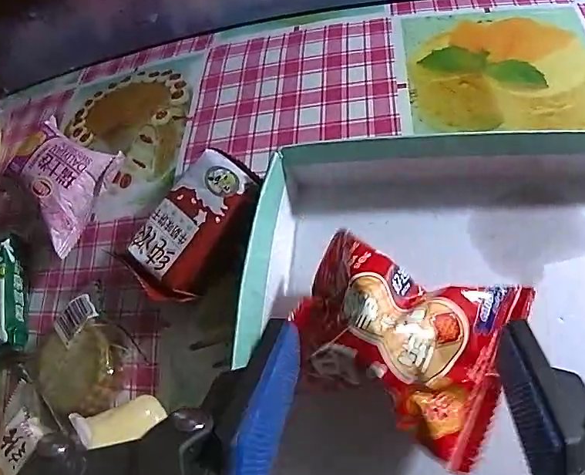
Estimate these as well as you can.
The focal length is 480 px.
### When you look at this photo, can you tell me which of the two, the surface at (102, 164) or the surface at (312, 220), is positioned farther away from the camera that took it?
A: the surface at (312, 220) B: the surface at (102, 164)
B

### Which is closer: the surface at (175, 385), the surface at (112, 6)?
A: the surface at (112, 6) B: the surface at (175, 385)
B

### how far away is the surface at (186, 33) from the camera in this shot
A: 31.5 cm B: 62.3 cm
A

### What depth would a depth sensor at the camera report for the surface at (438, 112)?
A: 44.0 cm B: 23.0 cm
B

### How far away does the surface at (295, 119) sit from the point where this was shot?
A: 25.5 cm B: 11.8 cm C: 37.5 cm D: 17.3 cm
A

